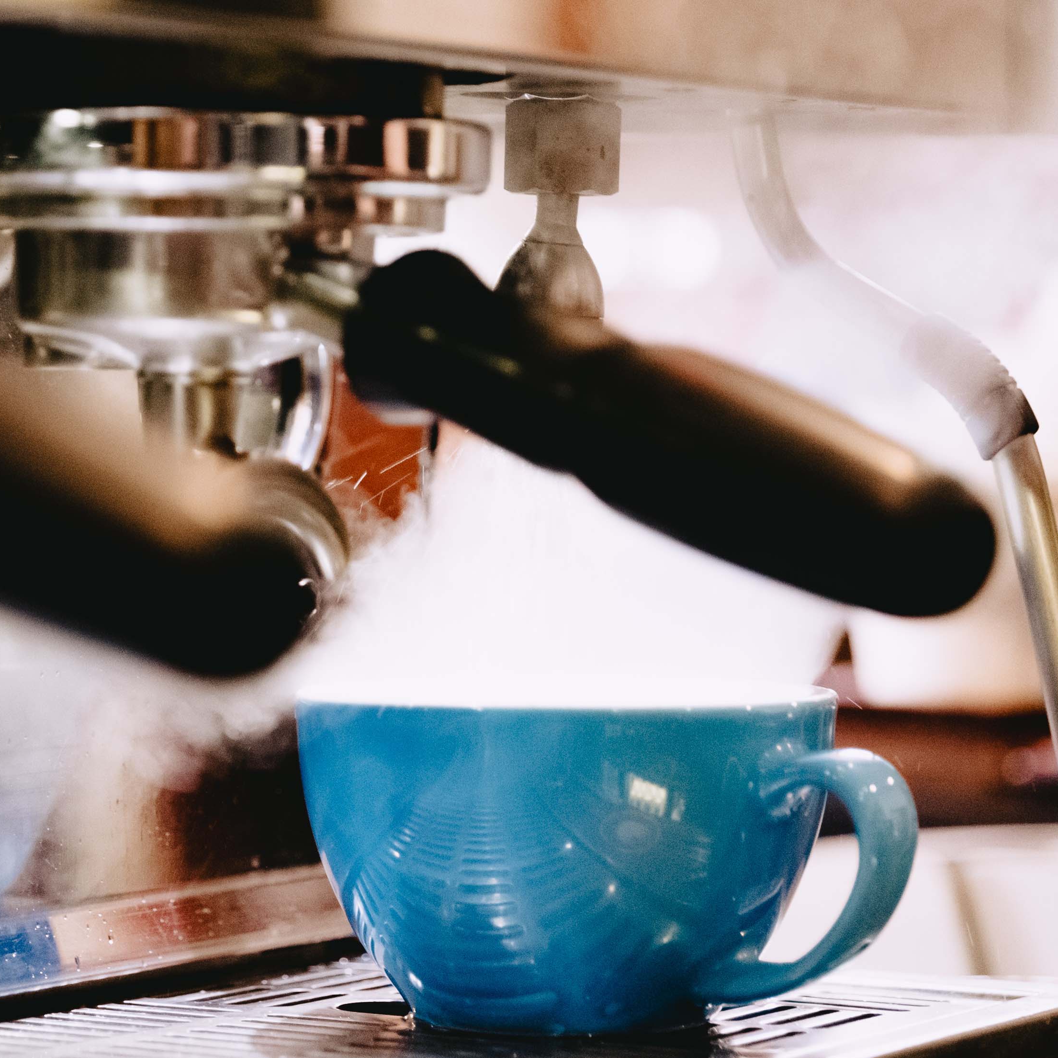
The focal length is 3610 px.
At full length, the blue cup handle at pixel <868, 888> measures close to 2in.
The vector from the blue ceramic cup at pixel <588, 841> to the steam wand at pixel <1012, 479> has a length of 4in.
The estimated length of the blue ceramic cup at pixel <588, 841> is 4in.
